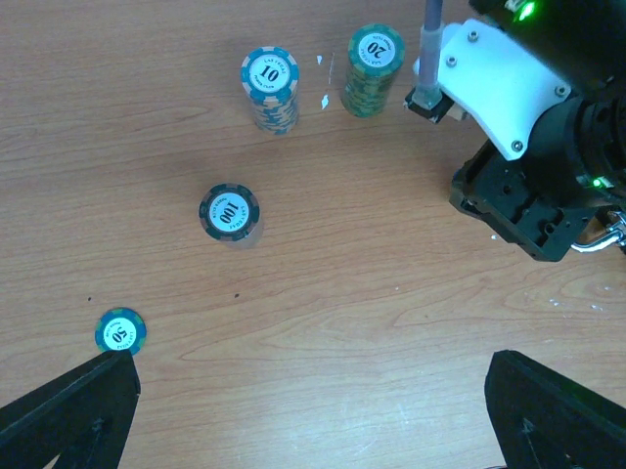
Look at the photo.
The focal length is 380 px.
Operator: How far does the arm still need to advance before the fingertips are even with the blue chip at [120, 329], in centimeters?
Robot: 17.0 cm
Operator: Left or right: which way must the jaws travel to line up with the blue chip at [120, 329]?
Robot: Left
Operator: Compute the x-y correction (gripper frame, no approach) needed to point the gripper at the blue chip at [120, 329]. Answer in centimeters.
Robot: Left: 15.2 cm and down: 12.3 cm
